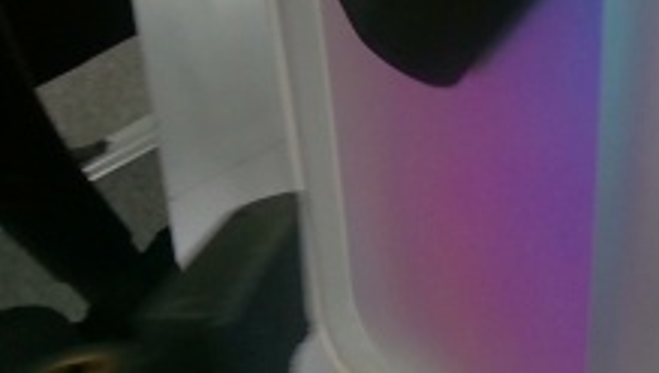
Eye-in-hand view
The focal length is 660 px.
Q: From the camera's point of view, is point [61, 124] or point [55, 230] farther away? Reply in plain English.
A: Probably point [61, 124].
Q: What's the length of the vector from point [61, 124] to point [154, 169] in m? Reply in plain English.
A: Estimated: 0.32 meters.
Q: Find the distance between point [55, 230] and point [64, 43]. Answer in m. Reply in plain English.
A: About 1.13 meters.
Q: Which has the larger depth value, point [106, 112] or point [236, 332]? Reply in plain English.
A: Point [106, 112], it's more distant.
